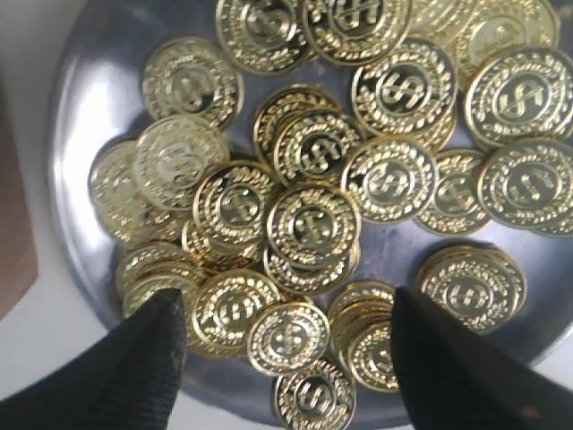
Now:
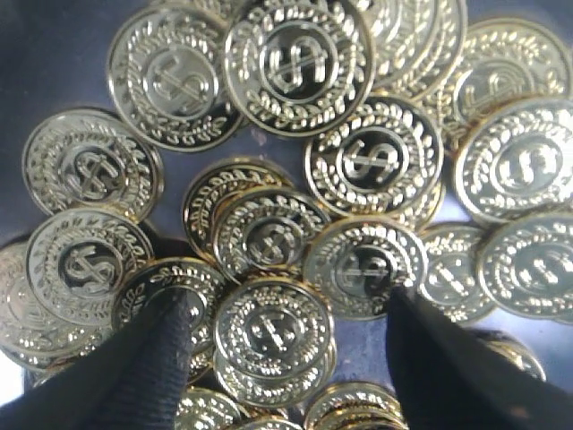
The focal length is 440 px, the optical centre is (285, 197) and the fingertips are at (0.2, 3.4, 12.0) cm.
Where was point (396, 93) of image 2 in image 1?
[426, 36]
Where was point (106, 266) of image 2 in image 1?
[191, 164]
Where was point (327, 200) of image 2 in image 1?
[365, 121]
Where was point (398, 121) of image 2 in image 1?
[427, 58]
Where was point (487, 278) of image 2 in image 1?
[484, 192]
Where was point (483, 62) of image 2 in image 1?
[493, 16]
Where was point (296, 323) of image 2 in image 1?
[331, 221]
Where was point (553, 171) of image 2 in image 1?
[540, 104]
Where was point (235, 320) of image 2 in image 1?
[285, 215]
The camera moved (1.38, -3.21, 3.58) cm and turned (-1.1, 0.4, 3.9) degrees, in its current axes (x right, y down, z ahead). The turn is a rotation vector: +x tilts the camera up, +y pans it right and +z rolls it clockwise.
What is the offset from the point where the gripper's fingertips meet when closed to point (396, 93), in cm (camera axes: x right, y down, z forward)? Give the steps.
Same point in image 1: (426, 36)
Lens distortion: small
Corrected for the turn = (426, 36) rotated by (1.1, -0.4, -3.9) degrees = (412, 18)
Shift in y = 18 - 93 = -75 px
Pixels from centre = 18 - 197 = -179 px
Depth = (focal length * move down - pixels from centre * move ahead) / shift = (440 * (-3.21) - (-179) * 3.58) / (-75) = (-1412.4 - (-640.82)) / (-75) = -771.58 / (-75) = 10.3 cm
Right of the camera = (x - centre x) * depth / focal length = (396 - 285) * 10.3 / 440 = 2.6 cm
Down from the camera = (y - centre y) * depth / focal length = (93 - 197) * 10.3 / 440 = -2.4 cm
From the fingertips = (right, down, depth) - fingertips = (2.6, -2.4, 10.3) - (0.2, 3.4, 12.0) = (2.4, -5.8, -1.7) cm
Between the fingers? no
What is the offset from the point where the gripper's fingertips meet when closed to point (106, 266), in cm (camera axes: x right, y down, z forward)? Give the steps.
Same point in image 1: (191, 164)
Lens distortion: small
Corrected for the turn = (191, 164) rotated by (1.1, -0.4, -3.9) degrees = (185, 162)
Shift in y = 162 - 266 = -104 px
Pixels from centre = 162 - 197 = -35 px
Depth = (focal length * move down - pixels from centre * move ahead) / shift = (440 * (-3.21) - (-35) * 3.58) / (-104) = (-1412.4 - (-125.3)) / (-104) = -1287.1 / (-104) = 12.4 cm
Right of the camera = (x - centre x) * depth / focal length = (106 - 285) * 12.4 / 440 = -5.0 cm
Down from the camera = (y - centre y) * depth / focal length = (266 - 197) * 12.4 / 440 = 1.9 cm
From the fingertips = (right, down, depth) - fingertips = (-5.0, 1.9, 12.4) - (0.2, 3.4, 12.0) = (-5.2, -1.5, 0.4) cm
Between the fingers? no
